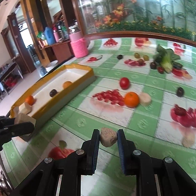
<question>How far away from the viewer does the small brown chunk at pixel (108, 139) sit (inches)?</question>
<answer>Roughly 4.3 inches.</answer>
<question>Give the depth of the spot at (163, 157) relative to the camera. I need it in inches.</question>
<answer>Roughly 5.2 inches.</answer>
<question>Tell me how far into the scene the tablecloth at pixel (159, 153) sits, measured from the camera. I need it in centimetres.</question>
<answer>Roughly 13.9 centimetres.</answer>
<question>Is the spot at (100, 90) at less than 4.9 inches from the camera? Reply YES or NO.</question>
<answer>NO.</answer>
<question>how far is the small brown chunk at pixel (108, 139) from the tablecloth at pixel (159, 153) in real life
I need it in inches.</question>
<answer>Roughly 4.3 inches.</answer>
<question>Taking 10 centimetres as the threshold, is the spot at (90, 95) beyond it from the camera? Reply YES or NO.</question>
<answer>YES.</answer>
